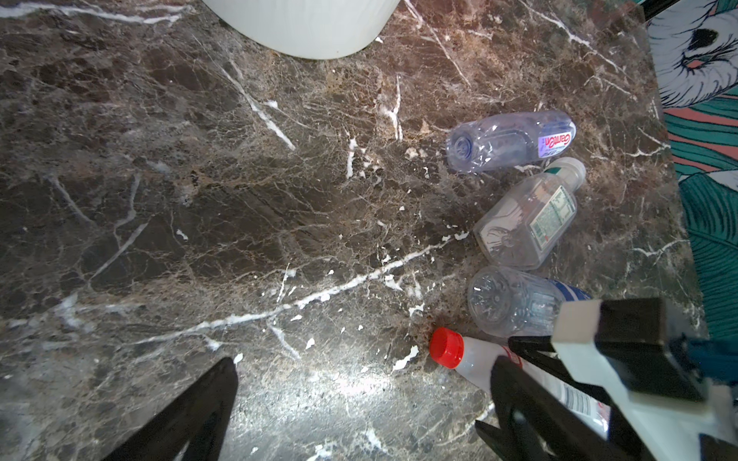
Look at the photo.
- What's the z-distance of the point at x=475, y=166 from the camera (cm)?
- approx. 26.1 centimeters
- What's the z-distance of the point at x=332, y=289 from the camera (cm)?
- approx. 22.8 centimeters
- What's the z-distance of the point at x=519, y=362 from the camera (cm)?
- approx. 24.0 centimeters
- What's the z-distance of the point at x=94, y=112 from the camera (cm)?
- approx. 18.3 centimeters
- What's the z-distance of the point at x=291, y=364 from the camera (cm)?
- approx. 20.8 centimeters
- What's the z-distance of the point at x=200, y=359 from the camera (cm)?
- approx. 18.7 centimeters
